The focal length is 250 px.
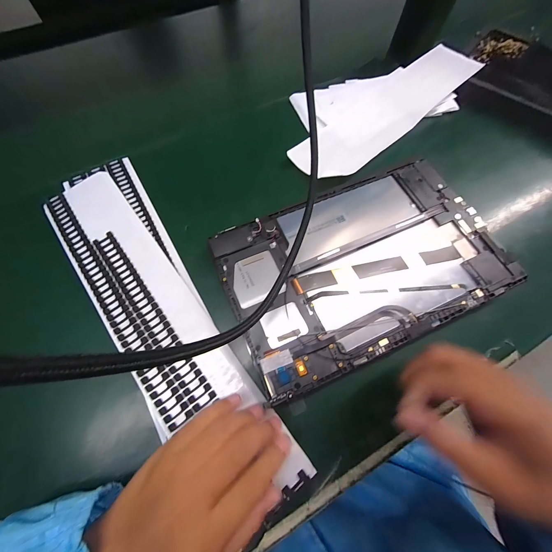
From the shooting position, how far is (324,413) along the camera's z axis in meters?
0.199

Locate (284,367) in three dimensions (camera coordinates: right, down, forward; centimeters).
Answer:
(0.6, 6.9, 18.5)

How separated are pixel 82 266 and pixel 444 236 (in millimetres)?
336

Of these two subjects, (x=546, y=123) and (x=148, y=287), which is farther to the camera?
(x=546, y=123)

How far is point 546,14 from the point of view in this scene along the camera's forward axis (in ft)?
2.392

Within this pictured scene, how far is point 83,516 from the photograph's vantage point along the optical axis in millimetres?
136

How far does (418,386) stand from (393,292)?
0.086 meters

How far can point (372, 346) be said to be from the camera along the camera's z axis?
18.9 cm

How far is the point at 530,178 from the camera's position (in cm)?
32.8

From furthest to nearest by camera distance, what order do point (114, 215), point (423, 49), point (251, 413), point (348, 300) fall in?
1. point (423, 49)
2. point (114, 215)
3. point (348, 300)
4. point (251, 413)

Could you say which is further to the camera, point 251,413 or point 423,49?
point 423,49

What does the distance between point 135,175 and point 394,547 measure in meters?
0.412

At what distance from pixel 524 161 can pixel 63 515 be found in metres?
0.559

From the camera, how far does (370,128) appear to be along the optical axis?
0.305 meters

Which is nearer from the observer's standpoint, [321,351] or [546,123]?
[321,351]

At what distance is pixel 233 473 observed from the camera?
13.5 centimetres

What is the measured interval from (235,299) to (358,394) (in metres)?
0.127

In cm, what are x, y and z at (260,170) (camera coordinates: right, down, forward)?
(-2.0, -13.2, 30.9)

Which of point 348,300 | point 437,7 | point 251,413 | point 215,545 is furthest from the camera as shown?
point 437,7

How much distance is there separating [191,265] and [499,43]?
21.00 inches

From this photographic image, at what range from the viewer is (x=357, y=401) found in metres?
0.200

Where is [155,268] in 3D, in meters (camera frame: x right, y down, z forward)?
(-0.113, -0.007, 0.232)

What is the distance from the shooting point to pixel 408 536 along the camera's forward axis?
0.185m
